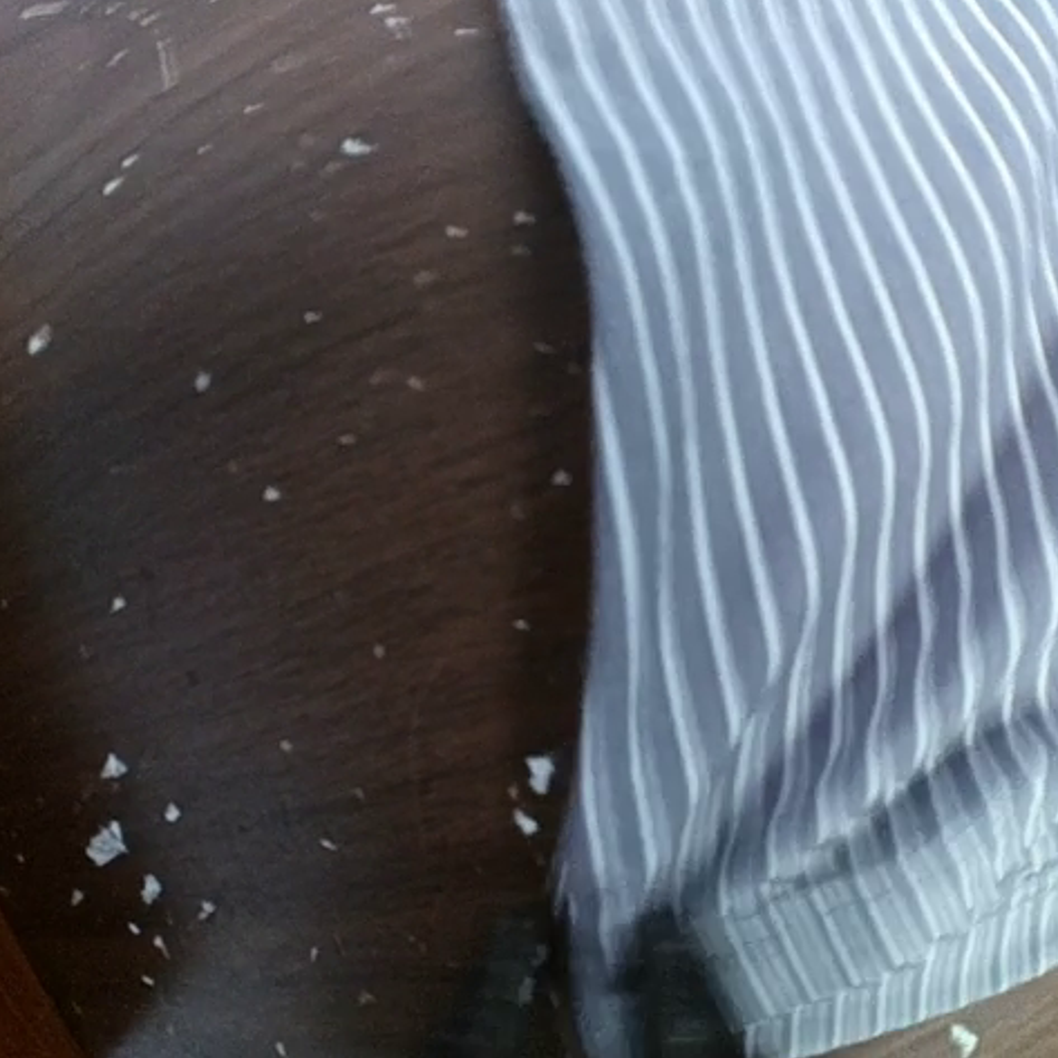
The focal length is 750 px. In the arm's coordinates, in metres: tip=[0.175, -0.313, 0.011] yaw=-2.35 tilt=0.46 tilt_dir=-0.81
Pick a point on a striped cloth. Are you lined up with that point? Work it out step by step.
Striped cloth: pixel (933, 692)
Where the gripper would land: (591, 932)
Gap right in the image: about 0.045 m
Gap up in the image: about 0.032 m
Image right, in the arm's axes = (cos(yaw), sin(yaw)) = (cos(-2.35), sin(-2.35)) = (-0.703, -0.711)
Image up, in the arm's axes = (-sin(yaw), cos(yaw)) = (0.711, -0.703)
Move = gap right * image right + gap up * image up = 0.045 * (-0.703, -0.711) + 0.032 * (0.711, -0.703) = (-0.009, -0.054) m
New position = tip + move = (0.175, -0.313) + (-0.009, -0.054) = (0.166, -0.367) m
Length of the move = sqrt((-0.009)^2 + (-0.054)^2) = 0.055 m
Lined up (within 0.02 m)? 0.055 >= 0.02, so no
